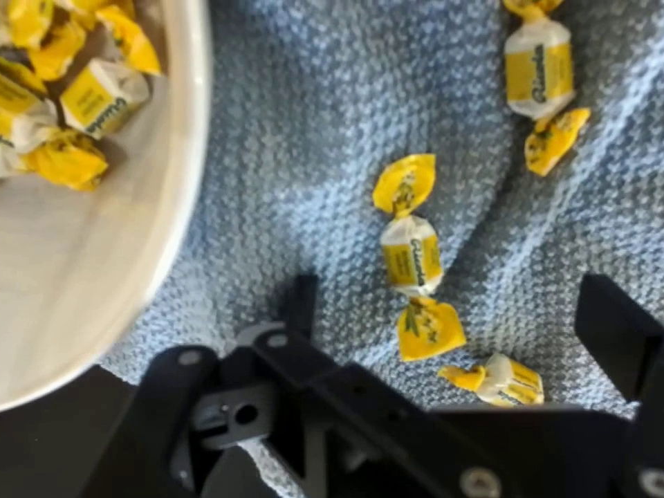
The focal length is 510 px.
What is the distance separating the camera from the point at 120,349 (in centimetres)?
19.6

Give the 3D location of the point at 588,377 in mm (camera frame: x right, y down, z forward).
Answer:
(95, 48, 183)

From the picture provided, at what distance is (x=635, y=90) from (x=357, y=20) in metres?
0.07

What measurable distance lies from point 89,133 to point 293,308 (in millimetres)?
72

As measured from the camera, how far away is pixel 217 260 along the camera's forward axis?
142mm

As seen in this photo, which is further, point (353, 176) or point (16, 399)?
point (353, 176)

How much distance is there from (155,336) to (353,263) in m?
0.08

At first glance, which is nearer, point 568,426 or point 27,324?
point 568,426

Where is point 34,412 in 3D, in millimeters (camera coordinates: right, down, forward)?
(-127, 70, 225)

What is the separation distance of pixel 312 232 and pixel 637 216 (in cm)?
10.2

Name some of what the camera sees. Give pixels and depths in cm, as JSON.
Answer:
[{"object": "bowl", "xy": [193, 137], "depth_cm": 8.2}, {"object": "towel", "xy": [328, 89], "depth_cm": 13.5}]

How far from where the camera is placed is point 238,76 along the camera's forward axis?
13.8 centimetres

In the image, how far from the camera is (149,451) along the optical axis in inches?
3.36

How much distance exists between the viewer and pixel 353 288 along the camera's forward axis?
16.0cm

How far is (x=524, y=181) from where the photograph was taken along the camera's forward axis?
0.15 m

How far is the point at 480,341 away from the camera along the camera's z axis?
179 millimetres

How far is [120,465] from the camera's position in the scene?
0.271ft

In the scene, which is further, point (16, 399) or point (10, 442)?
point (10, 442)
